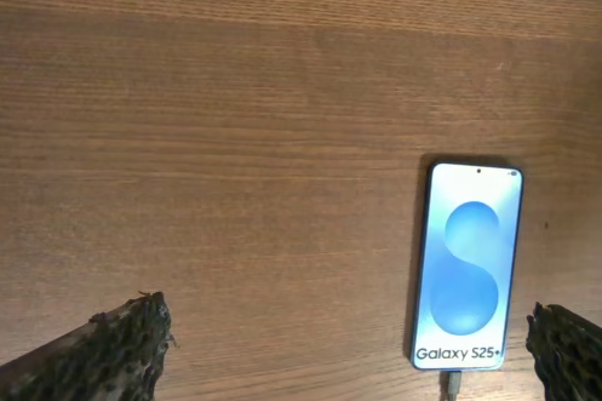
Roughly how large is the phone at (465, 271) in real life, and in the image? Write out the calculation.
Physical span ~ 15.6 cm
Endpoints: (455, 369), (477, 165)
Apparent span = sqrt((477 - 455)**2 + (369 - 165)**2) = 205 px
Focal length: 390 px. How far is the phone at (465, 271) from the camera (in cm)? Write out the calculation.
Depth = focal length * physical span / apparent span = 390 * 15.6 / 205 = 29.7 cm
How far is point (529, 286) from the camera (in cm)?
31.8
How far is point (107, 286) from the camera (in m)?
0.255
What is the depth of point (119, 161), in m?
0.252
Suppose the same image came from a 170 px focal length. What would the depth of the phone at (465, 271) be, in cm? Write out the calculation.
Depth = focal length * physical span / apparent span = 170 * 15.6 / 205 = 12.9 cm
